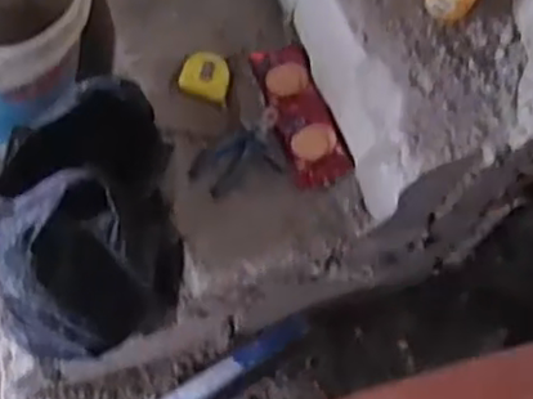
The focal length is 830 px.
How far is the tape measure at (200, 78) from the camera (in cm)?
117.6
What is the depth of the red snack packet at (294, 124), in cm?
117.1
